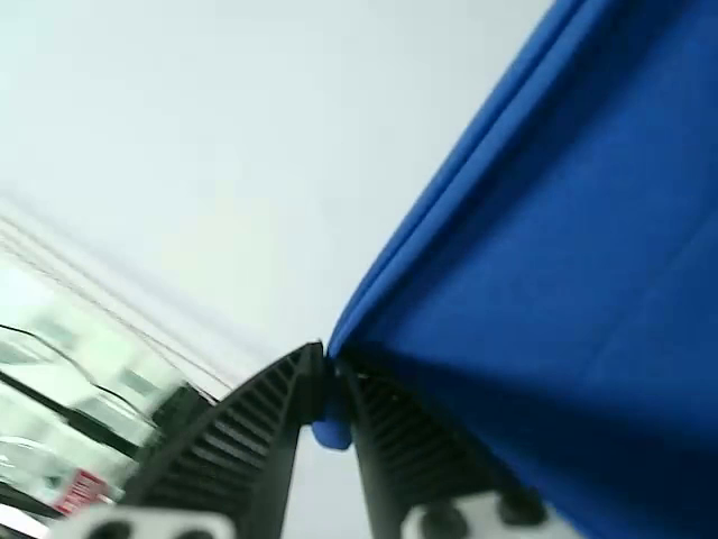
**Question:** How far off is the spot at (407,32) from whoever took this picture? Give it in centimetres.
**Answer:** The depth is 26.3 centimetres.

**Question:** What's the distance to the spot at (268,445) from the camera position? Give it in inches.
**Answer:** About 3.8 inches from the camera.

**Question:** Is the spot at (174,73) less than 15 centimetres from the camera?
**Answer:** No.

